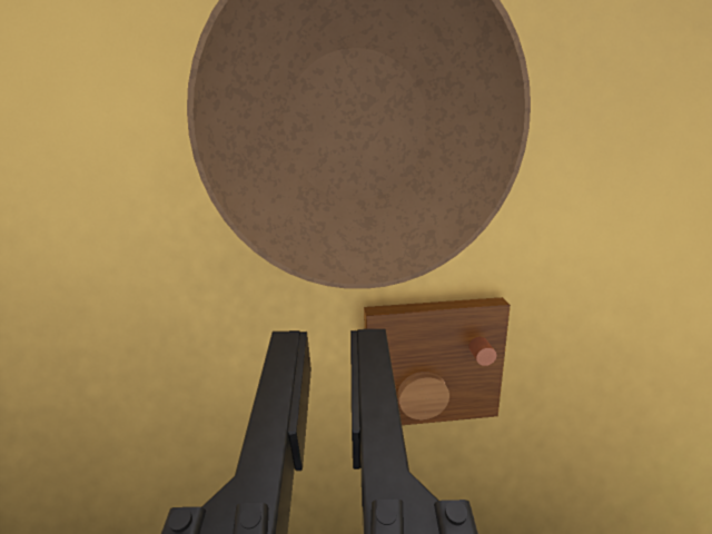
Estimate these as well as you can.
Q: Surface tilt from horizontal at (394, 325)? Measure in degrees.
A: about 0°
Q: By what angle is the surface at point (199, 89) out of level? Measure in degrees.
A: about 68°
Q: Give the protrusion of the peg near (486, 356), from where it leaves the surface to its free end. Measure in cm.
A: about 1.4cm
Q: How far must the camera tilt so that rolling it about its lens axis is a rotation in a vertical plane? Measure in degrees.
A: about 69°
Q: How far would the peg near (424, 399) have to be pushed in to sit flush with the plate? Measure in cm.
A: about 0.7cm
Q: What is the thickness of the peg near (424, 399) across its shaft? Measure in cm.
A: about 3.4cm
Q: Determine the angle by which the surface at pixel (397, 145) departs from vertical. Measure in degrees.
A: about 90°
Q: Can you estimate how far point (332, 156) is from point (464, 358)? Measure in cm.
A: about 15.6cm
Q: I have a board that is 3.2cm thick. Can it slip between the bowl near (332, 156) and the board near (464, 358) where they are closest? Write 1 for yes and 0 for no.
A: 1
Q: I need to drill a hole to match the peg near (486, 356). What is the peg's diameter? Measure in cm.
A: about 1.3cm
